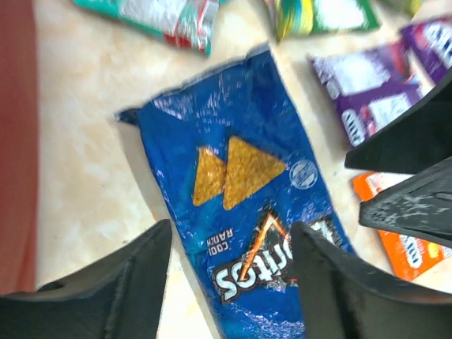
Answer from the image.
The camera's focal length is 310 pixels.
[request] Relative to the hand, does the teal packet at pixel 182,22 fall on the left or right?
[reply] Left.
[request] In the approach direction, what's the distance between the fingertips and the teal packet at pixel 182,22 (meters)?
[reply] About 0.267 m.
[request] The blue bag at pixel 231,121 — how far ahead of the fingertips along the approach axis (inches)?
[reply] About 7.3 in.
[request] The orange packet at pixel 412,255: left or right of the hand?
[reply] Right.
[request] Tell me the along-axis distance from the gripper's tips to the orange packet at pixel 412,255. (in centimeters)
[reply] About 9.2 cm.
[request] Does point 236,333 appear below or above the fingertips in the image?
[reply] Below.
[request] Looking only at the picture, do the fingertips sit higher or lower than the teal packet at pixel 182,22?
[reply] Lower.
